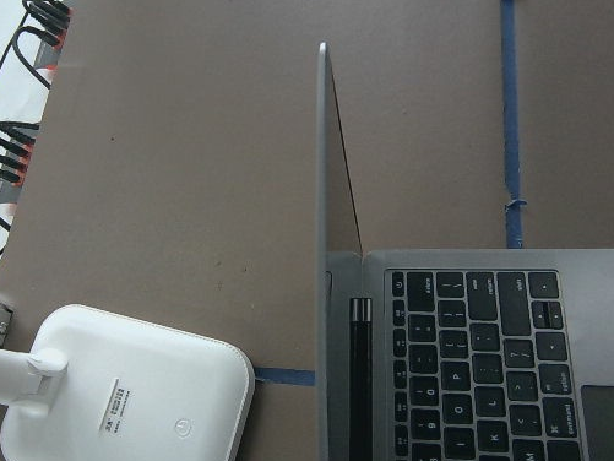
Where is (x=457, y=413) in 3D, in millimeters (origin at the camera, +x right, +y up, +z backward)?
(86, -105, -328)

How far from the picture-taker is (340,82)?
0.46 meters

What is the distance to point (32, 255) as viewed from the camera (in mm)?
464

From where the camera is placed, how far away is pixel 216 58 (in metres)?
0.50

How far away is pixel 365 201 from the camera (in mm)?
419

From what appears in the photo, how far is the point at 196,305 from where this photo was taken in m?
0.42

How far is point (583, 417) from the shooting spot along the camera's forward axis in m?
0.32

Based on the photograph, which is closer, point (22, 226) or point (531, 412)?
point (531, 412)

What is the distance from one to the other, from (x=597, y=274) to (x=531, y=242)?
4.6 cm

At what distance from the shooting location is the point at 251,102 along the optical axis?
473 millimetres

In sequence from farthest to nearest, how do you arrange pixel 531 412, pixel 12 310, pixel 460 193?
pixel 12 310
pixel 460 193
pixel 531 412

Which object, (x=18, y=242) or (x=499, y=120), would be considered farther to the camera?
(x=18, y=242)

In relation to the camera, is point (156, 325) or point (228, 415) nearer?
point (228, 415)

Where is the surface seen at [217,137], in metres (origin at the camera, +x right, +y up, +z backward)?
(-0.074, 0.076, -0.468)

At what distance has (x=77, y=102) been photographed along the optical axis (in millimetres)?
513

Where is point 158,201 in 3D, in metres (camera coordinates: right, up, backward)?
(-0.120, 0.023, -0.457)

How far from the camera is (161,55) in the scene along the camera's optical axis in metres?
0.51

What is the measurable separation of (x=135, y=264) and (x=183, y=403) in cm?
12.1

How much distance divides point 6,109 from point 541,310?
58.3 centimetres

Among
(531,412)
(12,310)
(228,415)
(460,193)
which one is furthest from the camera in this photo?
(12,310)

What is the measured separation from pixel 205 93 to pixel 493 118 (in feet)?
0.77

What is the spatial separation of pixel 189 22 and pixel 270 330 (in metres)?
0.30
